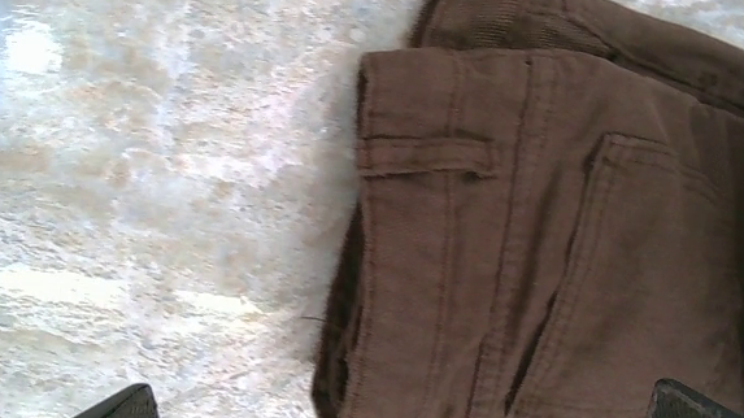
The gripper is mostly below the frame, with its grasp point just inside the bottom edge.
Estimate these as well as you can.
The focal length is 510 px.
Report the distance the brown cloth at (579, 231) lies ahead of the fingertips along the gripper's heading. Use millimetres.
102 millimetres

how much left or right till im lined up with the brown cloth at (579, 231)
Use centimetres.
6.7 centimetres right

